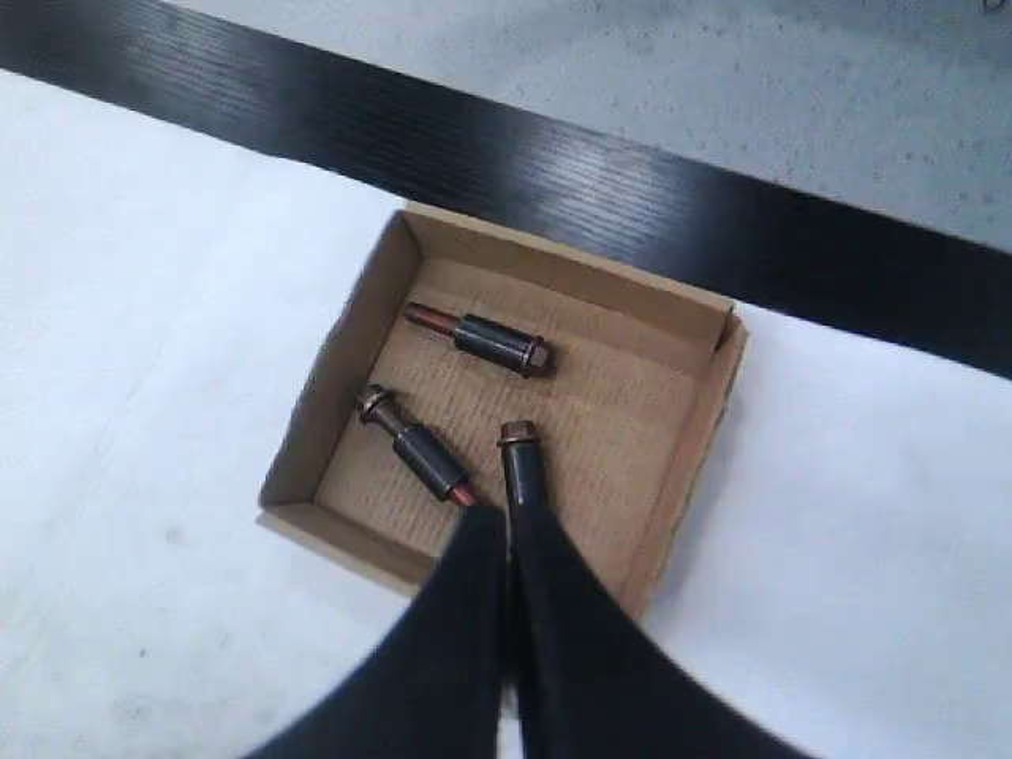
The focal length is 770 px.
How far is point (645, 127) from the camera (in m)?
1.18
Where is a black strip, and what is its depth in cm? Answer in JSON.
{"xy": [753, 241], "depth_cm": 37.8}
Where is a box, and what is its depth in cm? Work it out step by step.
Location: (630, 404)
Opposite edges: (319, 353), (692, 486)
Apparent span = √((692 - 319)² + (486 - 353)²) = 396 px
True span ≈ 17.3 cm
Depth = focal length × true span / apparent span = 770 × 17.3 / 396 = 33.6 cm
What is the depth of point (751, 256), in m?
0.38
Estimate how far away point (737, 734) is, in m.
0.06
